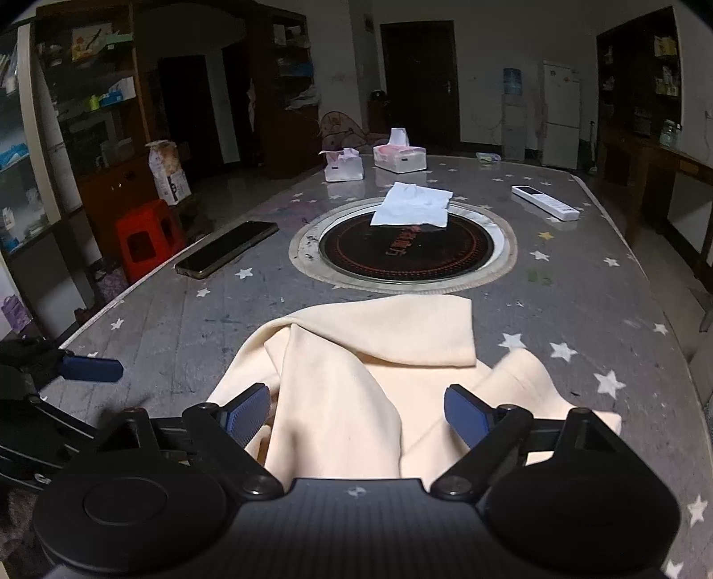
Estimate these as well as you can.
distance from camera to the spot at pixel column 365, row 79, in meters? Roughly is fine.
About 3.56 meters from the camera.
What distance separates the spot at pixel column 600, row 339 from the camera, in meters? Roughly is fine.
Around 0.24 meters.
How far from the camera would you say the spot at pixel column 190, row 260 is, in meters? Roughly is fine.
That's 0.44 meters.
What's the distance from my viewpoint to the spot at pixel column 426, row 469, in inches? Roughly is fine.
About 6 inches from the camera.
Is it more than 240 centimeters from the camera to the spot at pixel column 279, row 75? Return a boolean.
true
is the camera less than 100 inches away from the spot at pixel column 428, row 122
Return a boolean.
false
